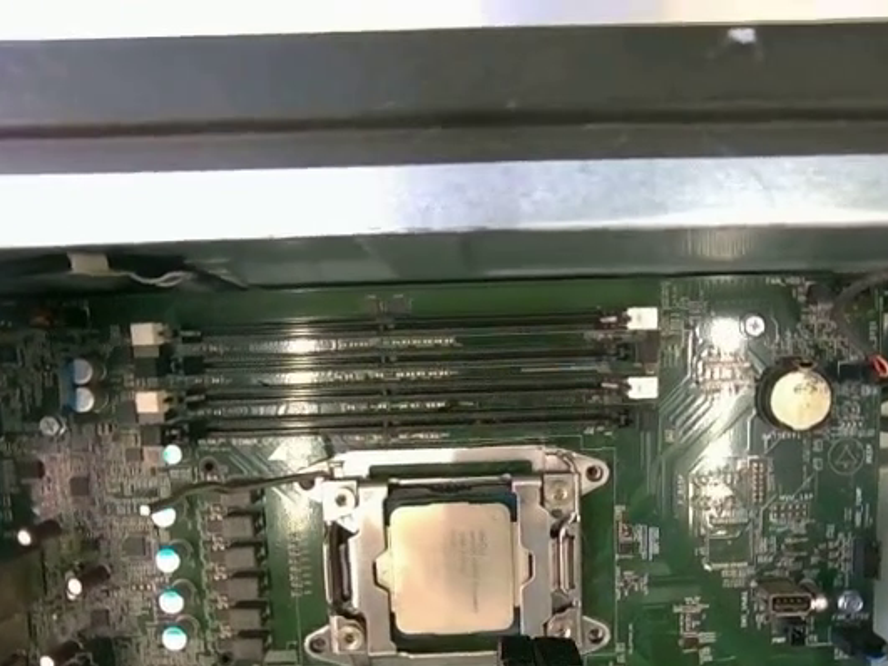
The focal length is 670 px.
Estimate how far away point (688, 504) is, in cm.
22.4
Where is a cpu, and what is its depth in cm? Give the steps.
Pixel: (445, 568)
Edges: (375, 572), (513, 565)
Size in pixels = √((513 − 375)² + (572 − 565)²) = 138 px
Physical size ≈ 4.6 cm
Distance from the camera = focal length × physical size ÷ size in pixels = 670 × 4.6 ÷ 138 = 22.3 cm
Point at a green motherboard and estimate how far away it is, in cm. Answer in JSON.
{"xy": [711, 501], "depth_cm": 22.4}
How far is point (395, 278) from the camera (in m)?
0.21
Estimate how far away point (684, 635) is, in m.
0.23
